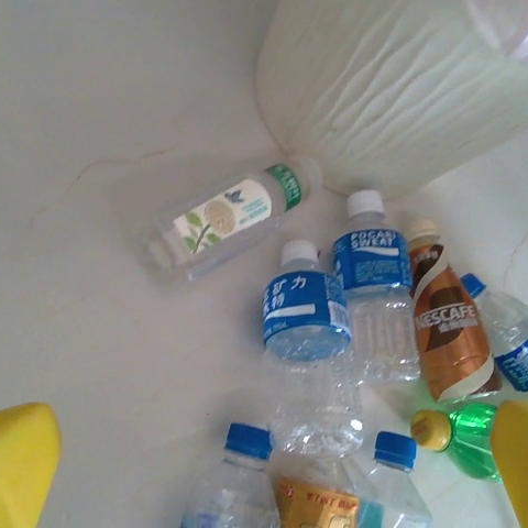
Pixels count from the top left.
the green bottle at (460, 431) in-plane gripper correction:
Right by 0.151 meters, down by 0.197 meters
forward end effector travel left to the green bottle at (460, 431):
0.182 meters
